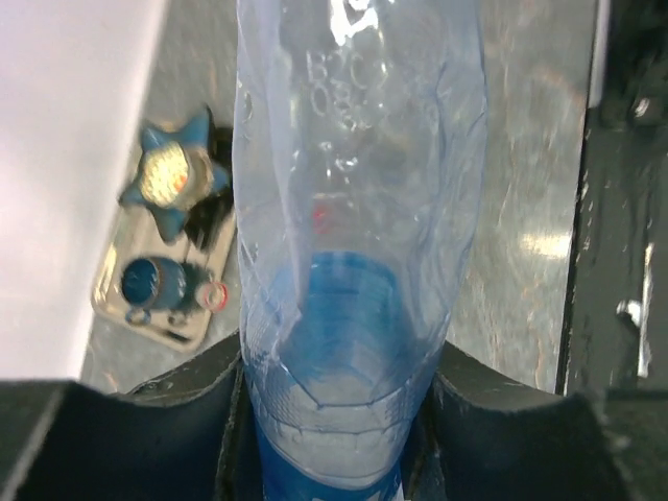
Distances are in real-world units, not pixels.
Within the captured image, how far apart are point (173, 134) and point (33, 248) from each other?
0.281m

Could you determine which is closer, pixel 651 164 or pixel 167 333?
pixel 651 164

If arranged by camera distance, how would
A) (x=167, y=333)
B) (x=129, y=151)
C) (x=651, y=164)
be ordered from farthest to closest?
1. (x=129, y=151)
2. (x=167, y=333)
3. (x=651, y=164)

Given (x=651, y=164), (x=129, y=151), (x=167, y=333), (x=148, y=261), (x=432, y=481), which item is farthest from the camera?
(x=129, y=151)

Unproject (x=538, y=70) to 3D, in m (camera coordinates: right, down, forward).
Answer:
(0.232, -0.212, 0.474)

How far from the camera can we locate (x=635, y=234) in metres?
0.408

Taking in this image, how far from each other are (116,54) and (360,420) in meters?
0.844

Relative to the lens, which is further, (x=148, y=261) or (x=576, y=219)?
(x=148, y=261)

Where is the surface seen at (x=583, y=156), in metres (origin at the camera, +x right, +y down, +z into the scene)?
(0.265, -0.104, 0.441)

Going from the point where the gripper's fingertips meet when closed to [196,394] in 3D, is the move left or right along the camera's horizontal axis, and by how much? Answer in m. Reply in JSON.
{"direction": "left", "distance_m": 0.021}

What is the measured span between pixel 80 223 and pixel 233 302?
329mm

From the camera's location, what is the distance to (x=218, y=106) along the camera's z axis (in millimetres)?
664

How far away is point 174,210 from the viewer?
0.611m

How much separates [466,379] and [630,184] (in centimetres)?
44.7

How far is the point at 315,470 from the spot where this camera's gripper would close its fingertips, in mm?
72

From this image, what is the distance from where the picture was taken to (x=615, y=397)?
33mm

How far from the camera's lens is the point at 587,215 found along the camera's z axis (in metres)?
0.428

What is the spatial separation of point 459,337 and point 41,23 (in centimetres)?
74.7

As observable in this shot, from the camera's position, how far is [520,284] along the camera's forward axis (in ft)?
1.455

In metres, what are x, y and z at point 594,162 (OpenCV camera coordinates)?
(0.273, -0.096, 0.434)

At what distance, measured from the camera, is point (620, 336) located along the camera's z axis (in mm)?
398

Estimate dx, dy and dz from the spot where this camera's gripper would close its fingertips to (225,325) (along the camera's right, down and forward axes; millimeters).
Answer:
(-162, 86, 437)

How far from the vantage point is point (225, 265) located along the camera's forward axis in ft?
1.975

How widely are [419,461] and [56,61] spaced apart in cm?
79.3

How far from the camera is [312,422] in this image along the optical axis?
81 millimetres

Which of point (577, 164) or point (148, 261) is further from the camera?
point (148, 261)

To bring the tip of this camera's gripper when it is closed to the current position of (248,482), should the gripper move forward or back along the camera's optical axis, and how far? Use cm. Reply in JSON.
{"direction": "back", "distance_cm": 6.4}
